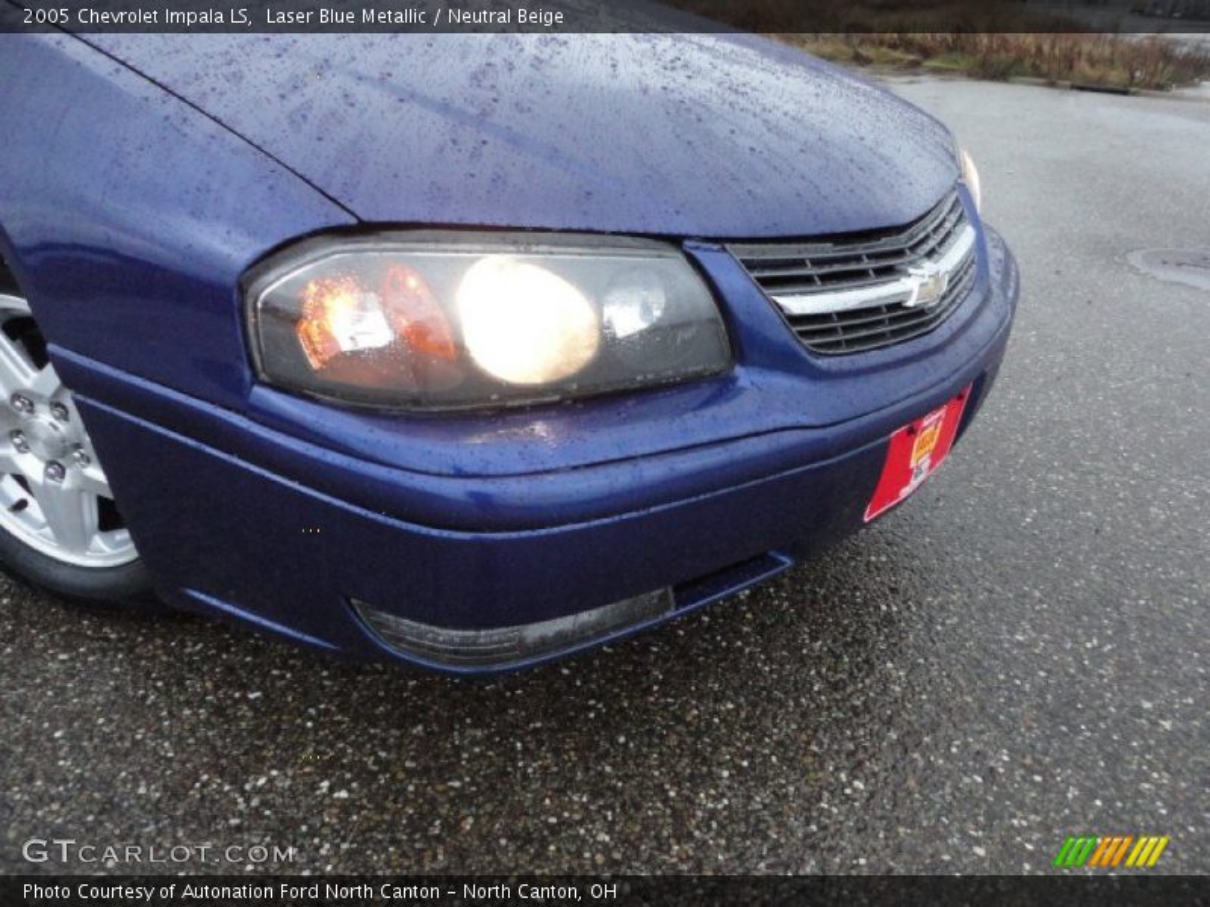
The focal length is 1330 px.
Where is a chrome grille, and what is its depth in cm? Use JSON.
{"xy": [870, 280], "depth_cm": 162.8}
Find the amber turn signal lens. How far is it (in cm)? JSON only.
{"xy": [371, 318], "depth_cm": 136.5}
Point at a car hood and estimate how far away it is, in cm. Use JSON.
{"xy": [566, 126], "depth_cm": 152.9}
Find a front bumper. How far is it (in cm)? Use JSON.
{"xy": [492, 528], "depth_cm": 135.9}
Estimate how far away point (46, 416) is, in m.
1.762
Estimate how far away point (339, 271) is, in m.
1.355
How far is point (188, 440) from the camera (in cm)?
143.2
